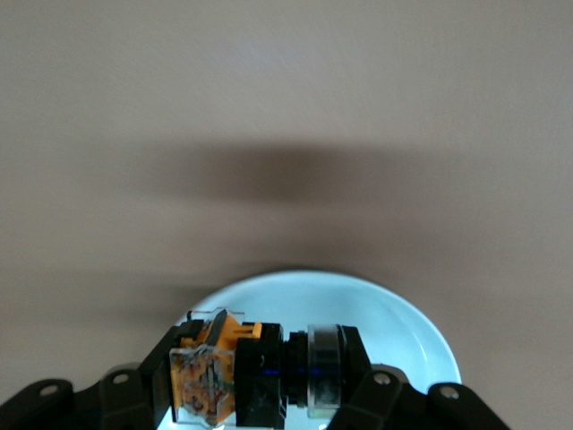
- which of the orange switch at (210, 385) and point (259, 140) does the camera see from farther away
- Point (259, 140)
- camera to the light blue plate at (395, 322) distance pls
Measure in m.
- About 0.208 metres
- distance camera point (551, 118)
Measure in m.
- About 0.182 metres
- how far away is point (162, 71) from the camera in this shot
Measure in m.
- About 0.177 metres
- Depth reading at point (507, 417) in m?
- About 0.230 metres
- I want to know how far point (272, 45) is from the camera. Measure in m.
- About 0.174 metres
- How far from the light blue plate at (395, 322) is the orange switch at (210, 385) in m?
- About 0.123 metres
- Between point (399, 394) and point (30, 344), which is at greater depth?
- Point (30, 344)
